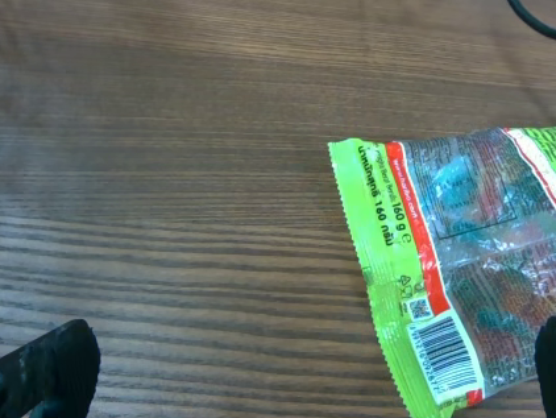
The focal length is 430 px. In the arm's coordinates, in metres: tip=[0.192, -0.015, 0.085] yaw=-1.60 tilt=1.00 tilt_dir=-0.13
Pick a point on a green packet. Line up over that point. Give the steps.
Green packet: pixel (517, 228)
Going straight down, the gripper lands at: (280, 389)
Gap right in the image ≈ 0.111 m
Gap up in the image ≈ 0.072 m
Image right, in the arm's axes = (cos(yaw), sin(yaw)) = (cos(-1.60), sin(-1.60)) = (-0.029, -1.000)
Image up, in the arm's axes = (-sin(yaw), cos(yaw)) = (1.000, -0.029)
Move = gap right · image right + gap up · image up = 0.111 · (-0.029, -1.000) + 0.072 · (1.000, -0.029) = (0.069, -0.113) m
Target = tip + move = (0.192, -0.015) + (0.069, -0.113) = (0.261, -0.128) m
Length of the move = √(0.069² + (-0.113)²) = 0.132 m
Already lined up (within 0.02 m)? 0.132 ≥ 0.02, so no
